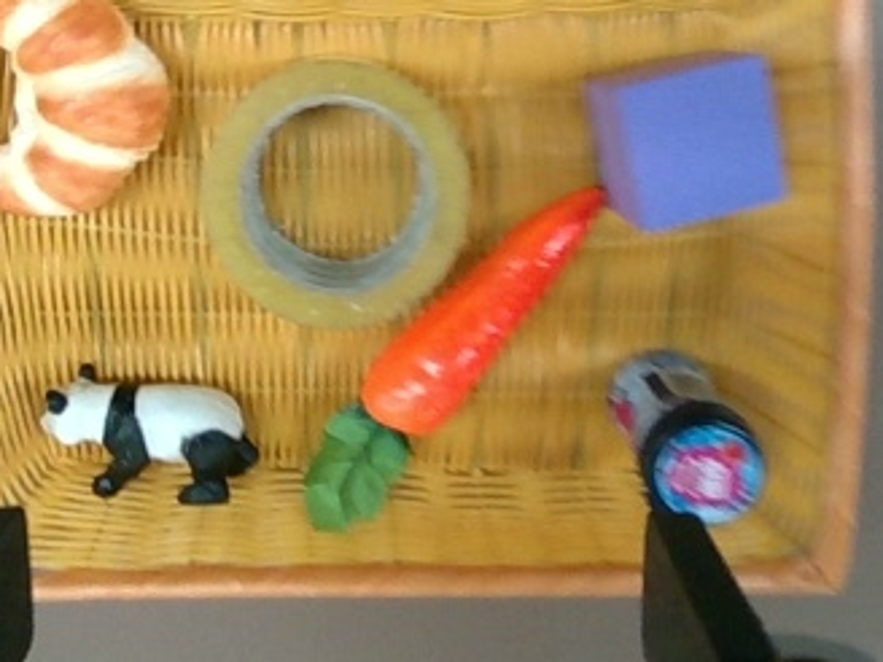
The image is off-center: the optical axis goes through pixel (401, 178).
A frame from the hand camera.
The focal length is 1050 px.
Output the position of the croissant relative to the camera: x, y, z in millimeters, axes x right, y down, z forward.
[-126, -37, 422]
What are the components, in millimeters, of the vector that starts at the fingertips and ends at the tape? Use camera axes x right, y down, z forward.
[-24, -16, 274]
What translation vector, in millimeters, points from the camera to the carrot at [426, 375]? Axes: x right, y down, z forward.
[11, 86, 456]
